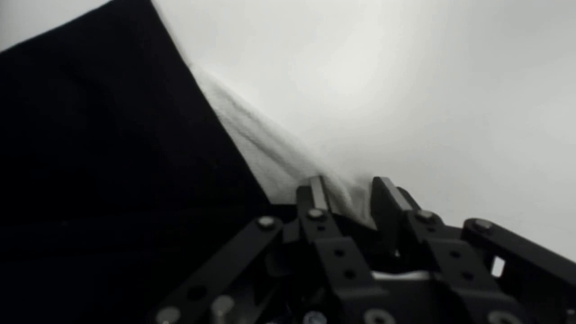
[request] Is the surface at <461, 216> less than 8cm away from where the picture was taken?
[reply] No
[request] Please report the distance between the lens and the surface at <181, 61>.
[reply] 18.9cm
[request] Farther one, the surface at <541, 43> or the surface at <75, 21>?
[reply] The surface at <75, 21>
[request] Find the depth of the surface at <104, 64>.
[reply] 19.3cm
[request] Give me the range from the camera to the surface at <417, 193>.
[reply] 17.8cm
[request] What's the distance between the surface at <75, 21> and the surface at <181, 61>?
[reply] 6.8cm
